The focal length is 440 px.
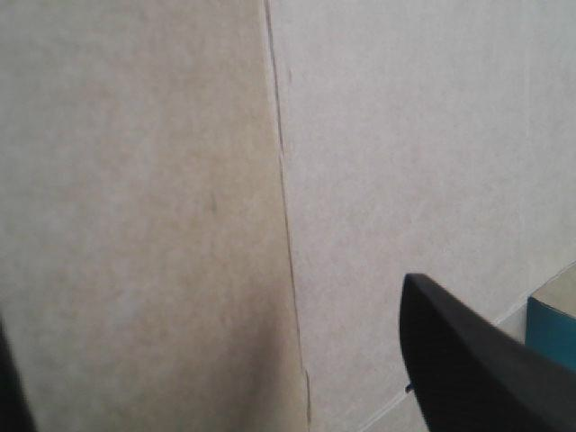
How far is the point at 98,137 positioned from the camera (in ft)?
0.317

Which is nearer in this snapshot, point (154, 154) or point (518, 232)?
point (154, 154)

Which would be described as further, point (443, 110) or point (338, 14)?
point (443, 110)

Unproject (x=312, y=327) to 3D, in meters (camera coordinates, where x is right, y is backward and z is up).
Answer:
(0.009, -0.149, -0.045)

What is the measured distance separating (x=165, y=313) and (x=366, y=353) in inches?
3.57

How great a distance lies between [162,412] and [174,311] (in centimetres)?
2.6

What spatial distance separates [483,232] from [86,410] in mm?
184

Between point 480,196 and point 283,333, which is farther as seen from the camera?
point 480,196

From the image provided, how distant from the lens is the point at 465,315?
3.66 inches

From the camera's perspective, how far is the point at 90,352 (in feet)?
0.275

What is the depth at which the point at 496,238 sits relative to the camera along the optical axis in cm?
21.5

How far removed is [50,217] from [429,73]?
0.428 feet

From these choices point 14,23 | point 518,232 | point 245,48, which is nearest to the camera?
point 14,23

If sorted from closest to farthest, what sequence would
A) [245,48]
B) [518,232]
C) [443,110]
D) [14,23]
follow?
1. [14,23]
2. [245,48]
3. [443,110]
4. [518,232]

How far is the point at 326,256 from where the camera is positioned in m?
0.146

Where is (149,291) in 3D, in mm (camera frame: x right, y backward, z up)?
(-32, -108, -23)

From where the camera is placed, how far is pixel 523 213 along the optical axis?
226 mm

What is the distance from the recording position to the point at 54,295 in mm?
98

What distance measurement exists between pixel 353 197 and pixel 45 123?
3.68 inches

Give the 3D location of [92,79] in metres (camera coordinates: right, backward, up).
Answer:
(-0.040, -0.094, 0.024)

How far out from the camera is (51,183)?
0.093 metres

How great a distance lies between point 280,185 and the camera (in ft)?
0.423
